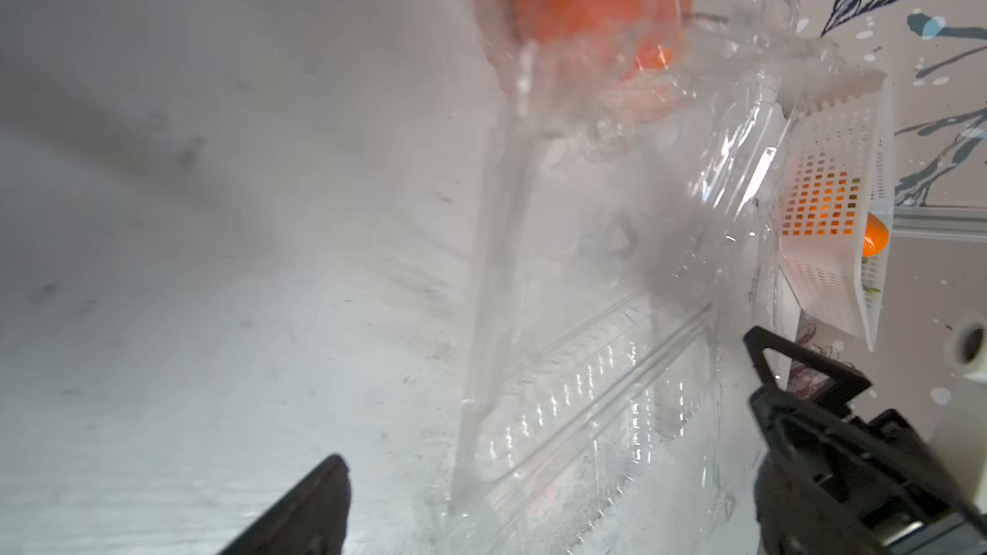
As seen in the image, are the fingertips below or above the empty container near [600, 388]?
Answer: below
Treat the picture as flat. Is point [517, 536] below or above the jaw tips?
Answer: below
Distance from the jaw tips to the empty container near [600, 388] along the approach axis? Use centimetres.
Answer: 15.1 cm
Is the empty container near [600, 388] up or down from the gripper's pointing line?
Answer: down
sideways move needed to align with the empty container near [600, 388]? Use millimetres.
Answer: right by 35 mm
